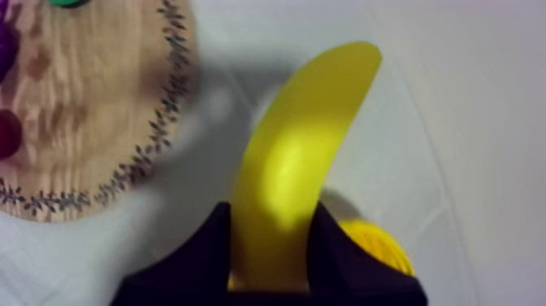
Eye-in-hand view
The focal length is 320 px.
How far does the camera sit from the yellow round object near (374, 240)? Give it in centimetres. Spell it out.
twenty-five centimetres

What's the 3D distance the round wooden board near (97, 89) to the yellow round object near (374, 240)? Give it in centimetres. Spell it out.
twenty-eight centimetres

